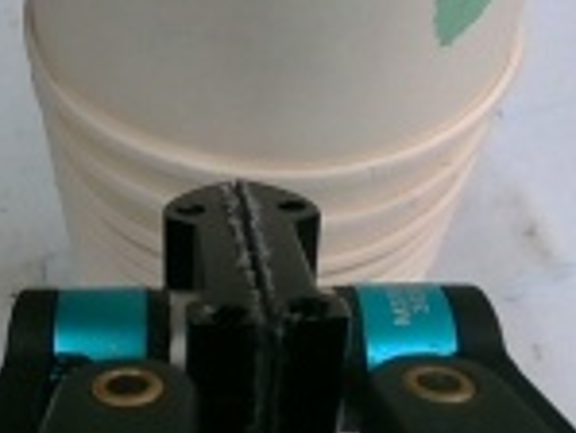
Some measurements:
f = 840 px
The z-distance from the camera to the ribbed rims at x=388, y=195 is 0.128 m.
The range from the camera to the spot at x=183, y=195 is 0.107 m.
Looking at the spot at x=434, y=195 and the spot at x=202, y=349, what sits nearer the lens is the spot at x=202, y=349.
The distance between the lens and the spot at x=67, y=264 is 0.222 m.
